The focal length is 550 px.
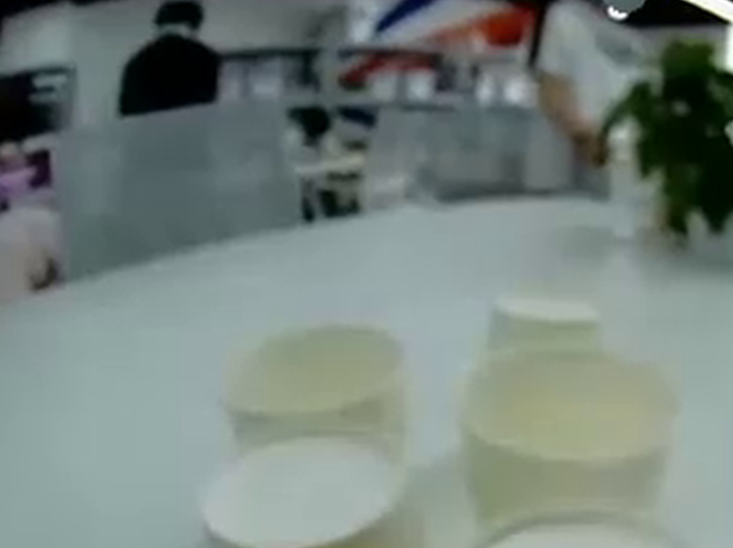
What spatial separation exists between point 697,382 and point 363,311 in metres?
0.30

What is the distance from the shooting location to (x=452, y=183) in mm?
2693

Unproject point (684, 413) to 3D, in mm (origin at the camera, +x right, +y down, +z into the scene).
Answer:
(185, 79, 280)

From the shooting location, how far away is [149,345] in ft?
1.63

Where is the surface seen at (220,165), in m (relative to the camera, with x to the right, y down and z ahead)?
(-0.281, -0.205, 1.004)

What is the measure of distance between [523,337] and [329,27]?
5.28 m

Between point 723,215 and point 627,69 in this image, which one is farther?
point 627,69

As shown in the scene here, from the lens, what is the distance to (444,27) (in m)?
5.34

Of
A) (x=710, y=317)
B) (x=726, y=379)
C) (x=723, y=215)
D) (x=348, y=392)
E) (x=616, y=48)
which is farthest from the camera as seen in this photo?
(x=616, y=48)

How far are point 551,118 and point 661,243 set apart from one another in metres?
0.77

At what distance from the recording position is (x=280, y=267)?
0.73 m

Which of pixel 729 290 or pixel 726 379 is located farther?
pixel 729 290

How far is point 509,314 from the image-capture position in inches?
9.10

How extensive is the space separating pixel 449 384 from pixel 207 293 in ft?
1.27

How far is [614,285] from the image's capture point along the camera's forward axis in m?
0.54

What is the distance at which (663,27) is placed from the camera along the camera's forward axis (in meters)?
5.52

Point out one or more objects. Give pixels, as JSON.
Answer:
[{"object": "white table", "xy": [66, 536]}]

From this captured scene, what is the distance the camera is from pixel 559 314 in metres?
0.22
